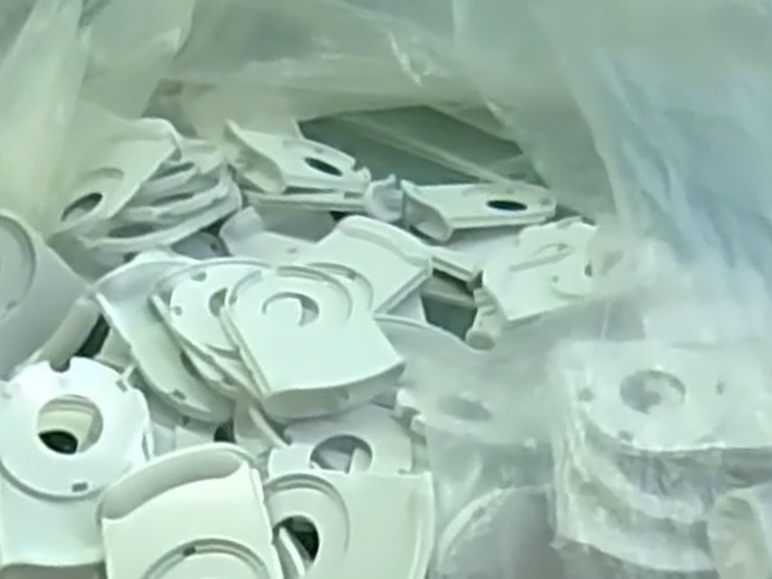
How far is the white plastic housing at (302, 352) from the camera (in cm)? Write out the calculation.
Opposite edges: (275, 266), (339, 411)
Real size ≈ 6.6 cm
Size in pixels = sqrt((339 - 275)^2 + (411 - 266)^2) = 158 px
Focal length ≈ 1020 px
Depth = focal length * real size / size in pixels = 1020 * 6.6 / 158 = 42.6 cm
